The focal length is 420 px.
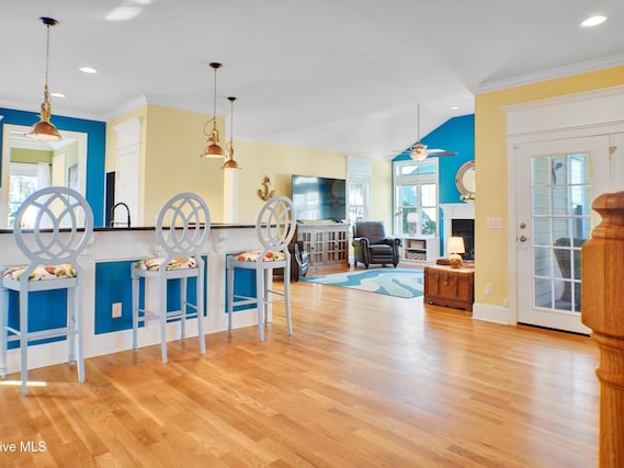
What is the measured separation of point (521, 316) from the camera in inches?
176

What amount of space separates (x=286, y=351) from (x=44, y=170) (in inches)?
293

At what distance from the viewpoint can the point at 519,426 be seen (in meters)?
2.24

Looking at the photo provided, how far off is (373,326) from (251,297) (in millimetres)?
1290

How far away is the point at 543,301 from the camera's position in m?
4.35

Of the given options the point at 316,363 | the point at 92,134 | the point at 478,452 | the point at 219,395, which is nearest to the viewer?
the point at 478,452

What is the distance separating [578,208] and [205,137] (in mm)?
4513

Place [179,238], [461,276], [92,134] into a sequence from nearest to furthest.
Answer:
[179,238], [461,276], [92,134]

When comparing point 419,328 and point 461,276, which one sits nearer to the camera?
point 419,328

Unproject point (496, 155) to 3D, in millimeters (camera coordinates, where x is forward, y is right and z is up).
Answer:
(4615, 2008, 863)

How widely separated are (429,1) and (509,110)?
6.65 ft

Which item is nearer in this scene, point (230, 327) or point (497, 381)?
point (497, 381)

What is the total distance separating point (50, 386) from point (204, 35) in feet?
9.50

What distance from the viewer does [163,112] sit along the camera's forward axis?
536cm

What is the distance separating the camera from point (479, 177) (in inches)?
187

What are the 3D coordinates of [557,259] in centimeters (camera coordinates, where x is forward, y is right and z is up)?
(427, 247, -25)

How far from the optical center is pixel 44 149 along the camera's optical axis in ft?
26.9

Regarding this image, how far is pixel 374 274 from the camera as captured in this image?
8.16 metres

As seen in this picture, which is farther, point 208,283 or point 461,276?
point 461,276

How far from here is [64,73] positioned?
4.30m

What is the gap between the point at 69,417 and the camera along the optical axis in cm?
226

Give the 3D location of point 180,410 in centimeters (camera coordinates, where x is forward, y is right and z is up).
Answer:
(236, -76, -102)

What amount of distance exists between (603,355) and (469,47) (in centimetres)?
374
